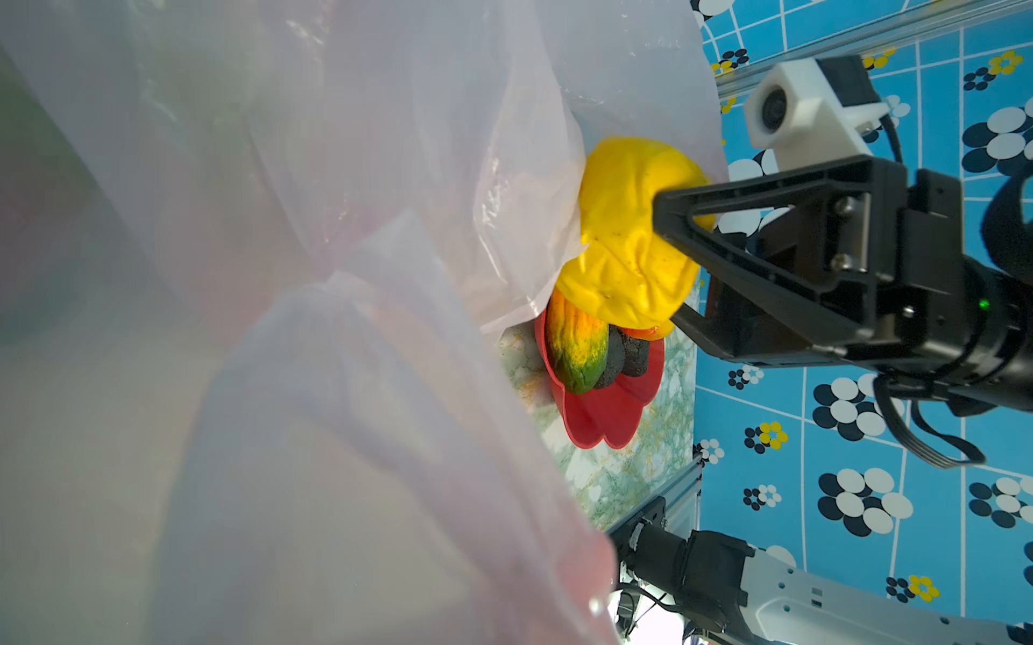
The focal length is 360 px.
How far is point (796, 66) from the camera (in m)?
0.179
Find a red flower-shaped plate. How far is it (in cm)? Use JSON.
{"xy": [600, 415], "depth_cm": 37.9}
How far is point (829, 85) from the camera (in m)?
0.174
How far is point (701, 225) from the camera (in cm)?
15.1
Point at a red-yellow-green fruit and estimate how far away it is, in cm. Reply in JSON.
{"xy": [575, 332], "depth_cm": 26.7}
